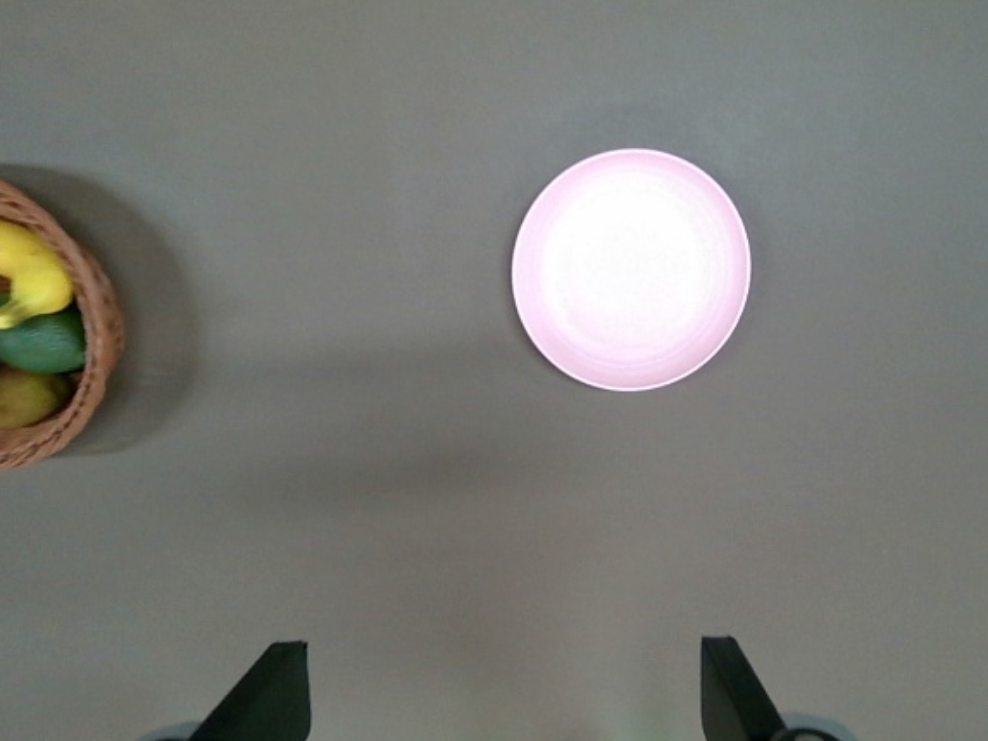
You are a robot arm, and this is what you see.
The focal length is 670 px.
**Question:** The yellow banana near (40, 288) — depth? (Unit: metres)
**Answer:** Approximately 0.488 metres

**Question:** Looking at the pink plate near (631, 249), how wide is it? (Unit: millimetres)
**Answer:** Approximately 198 millimetres

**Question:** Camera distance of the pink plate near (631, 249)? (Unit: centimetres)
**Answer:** Approximately 56.2 centimetres

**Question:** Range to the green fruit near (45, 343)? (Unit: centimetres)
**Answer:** Approximately 51.2 centimetres

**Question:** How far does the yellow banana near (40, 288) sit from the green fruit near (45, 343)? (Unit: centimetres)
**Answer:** Approximately 4.7 centimetres

